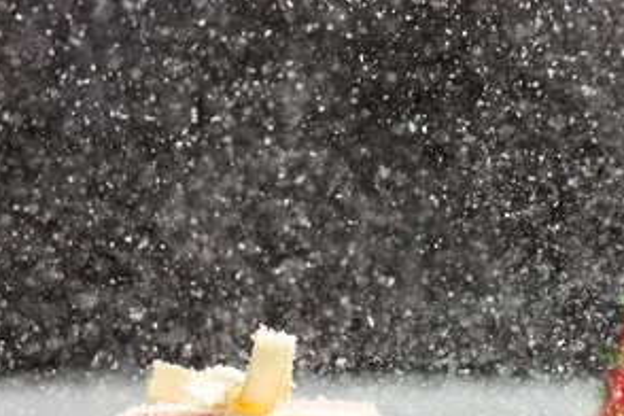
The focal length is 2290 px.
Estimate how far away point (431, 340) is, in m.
0.589
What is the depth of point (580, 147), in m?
0.577
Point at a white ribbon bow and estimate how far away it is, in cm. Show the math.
Pixel: (232, 380)
Edge pixels: (149, 395), (291, 368)
Span in the image = sqrt((291 - 149)**2 + (395 - 368)**2) = 145 px
True span ~ 2.6 cm
Distance from the camera = focal length * true span / span in the image = 2290 * 2.6 / 145 = 41.1 cm
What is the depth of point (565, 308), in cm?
58.7
